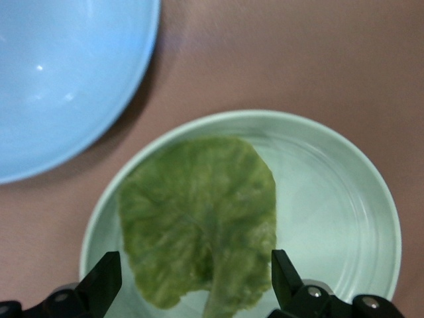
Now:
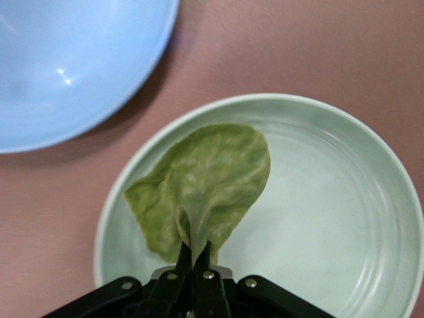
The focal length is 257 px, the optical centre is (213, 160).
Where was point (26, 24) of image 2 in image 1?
out of view
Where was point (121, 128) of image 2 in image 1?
[111, 144]
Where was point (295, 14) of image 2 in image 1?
[283, 14]
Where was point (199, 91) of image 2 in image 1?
[188, 101]
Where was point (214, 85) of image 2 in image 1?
[203, 93]
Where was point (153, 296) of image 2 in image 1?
on the gripper
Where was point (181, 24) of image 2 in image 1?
[165, 32]
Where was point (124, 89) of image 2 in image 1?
[110, 107]
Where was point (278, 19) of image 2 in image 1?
[265, 20]
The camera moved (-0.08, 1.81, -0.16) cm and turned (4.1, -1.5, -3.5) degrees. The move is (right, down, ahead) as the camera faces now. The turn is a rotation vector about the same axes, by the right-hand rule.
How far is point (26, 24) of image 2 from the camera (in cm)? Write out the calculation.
Same point in image 1: out of view, so can't triangulate
Depth ≈ 15.2 cm
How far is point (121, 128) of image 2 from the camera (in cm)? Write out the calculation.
Same point in image 1: (111, 144)
Lens distortion: small
Corrected for the turn = (111, 144) rotated by (-4.1, 1.5, 3.5) degrees = (120, 157)
Disparity in y = 157 − 128 = 29 px
Pixels from centre = 157 − 160 = -3 px
Depth = (focal length × move down − pixels from centre × move ahead) / disparity = (257 × 1.81 − (-3) × (-0.16)) / 29 = (465.17 − 0.48) / 29 = 464.69 / 29 = 16.0 cm
